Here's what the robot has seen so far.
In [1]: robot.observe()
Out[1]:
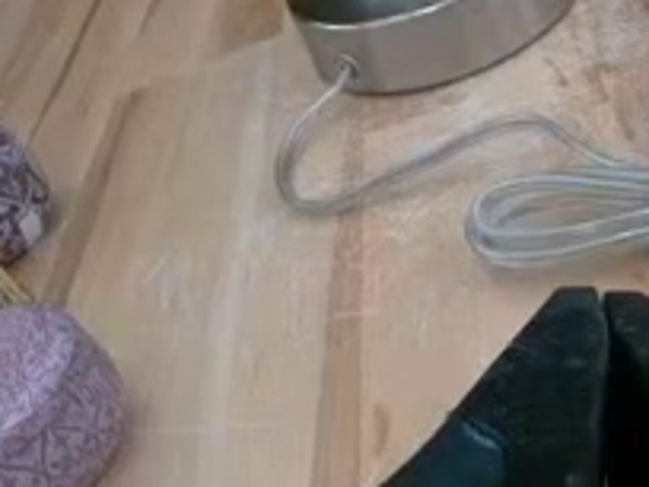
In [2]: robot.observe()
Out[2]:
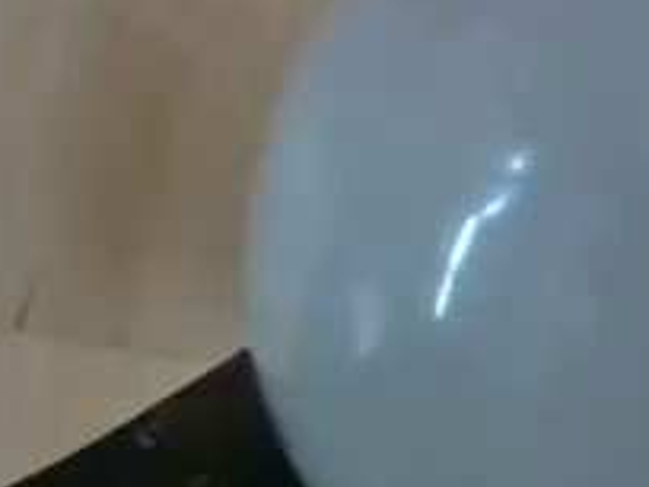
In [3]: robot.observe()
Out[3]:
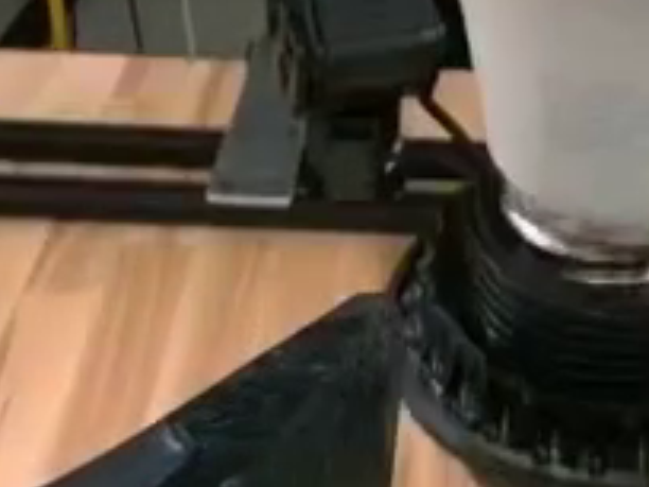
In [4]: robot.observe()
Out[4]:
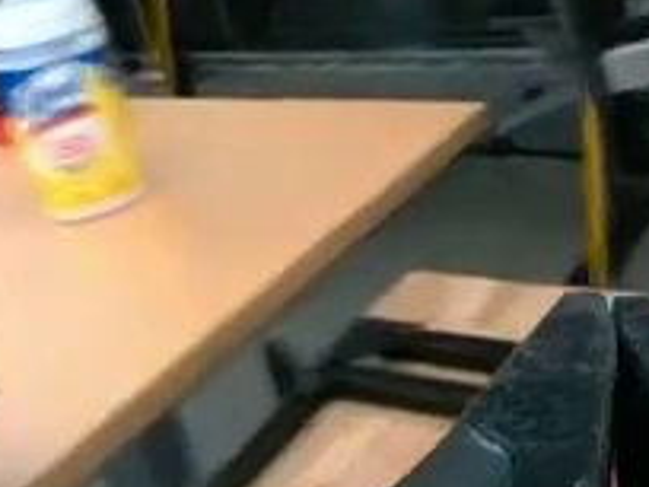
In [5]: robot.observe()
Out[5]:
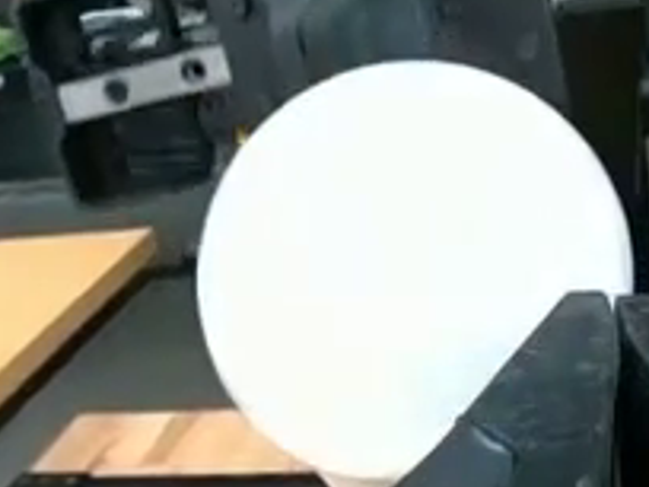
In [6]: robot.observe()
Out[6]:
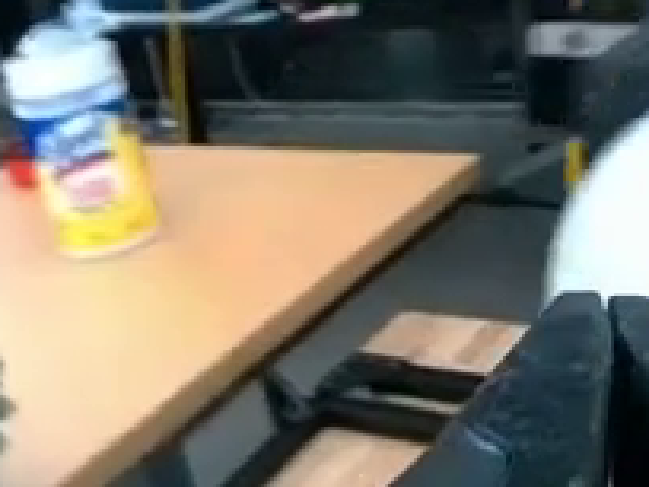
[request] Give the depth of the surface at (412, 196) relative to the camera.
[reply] It's roughly 44.4 in from the lens.
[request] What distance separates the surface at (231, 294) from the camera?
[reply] About 38.8 in from the camera.
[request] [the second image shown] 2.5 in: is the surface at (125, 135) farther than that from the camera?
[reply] yes
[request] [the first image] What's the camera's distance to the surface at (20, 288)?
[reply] Around 16.6 in.
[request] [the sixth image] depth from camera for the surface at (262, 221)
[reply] Depth: 45.2 in.
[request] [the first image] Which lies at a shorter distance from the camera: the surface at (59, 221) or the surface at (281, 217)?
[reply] The surface at (281, 217) is closest.
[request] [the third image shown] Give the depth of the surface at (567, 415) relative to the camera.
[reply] I'd say 4.9 in.
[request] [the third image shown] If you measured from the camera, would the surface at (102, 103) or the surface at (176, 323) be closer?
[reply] The surface at (176, 323) is nearer.
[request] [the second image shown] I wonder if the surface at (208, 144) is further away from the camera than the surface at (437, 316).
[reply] yes
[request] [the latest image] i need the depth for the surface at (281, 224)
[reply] Maybe 44.4 in.
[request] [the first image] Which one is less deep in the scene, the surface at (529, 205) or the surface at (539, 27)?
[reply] The surface at (529, 205) is nearer the lens.
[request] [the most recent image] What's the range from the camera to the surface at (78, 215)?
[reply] Roughly 43.7 in from the viewpoint.
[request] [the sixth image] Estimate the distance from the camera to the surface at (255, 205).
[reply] I'd say 47.0 in.
